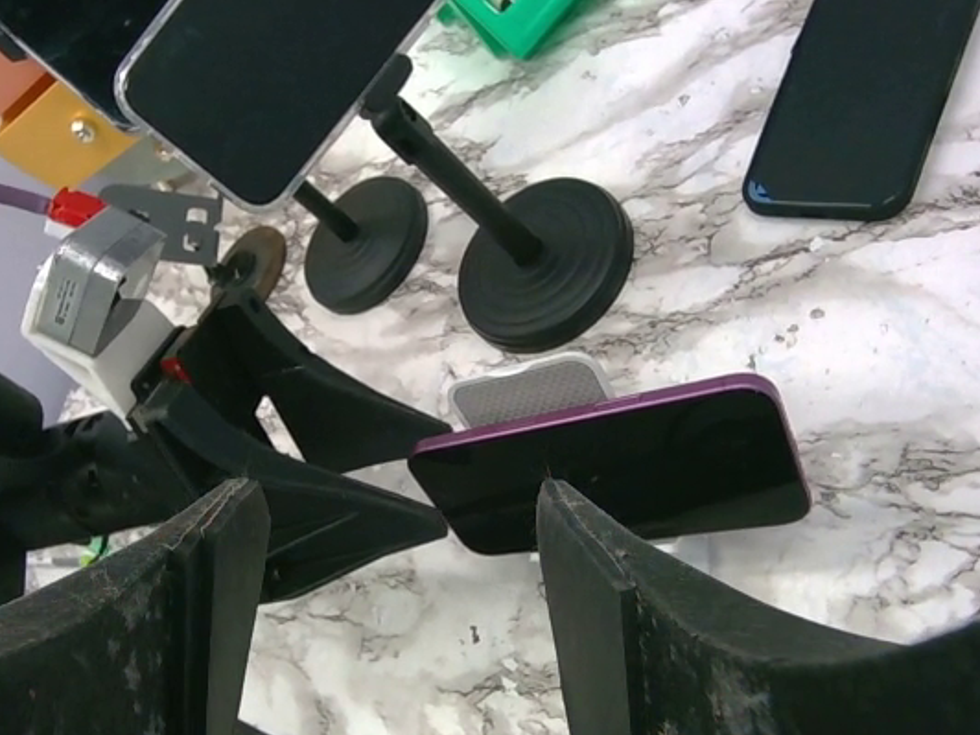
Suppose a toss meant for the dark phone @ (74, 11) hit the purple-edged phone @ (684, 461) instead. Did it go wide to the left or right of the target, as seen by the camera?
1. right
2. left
1.

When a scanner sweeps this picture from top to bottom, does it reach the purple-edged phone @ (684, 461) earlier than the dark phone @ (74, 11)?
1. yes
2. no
2.

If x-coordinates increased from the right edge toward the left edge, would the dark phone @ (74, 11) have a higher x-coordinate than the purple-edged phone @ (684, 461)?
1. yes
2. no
1.

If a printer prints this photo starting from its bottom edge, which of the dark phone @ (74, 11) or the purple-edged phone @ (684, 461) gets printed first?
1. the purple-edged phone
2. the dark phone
1.

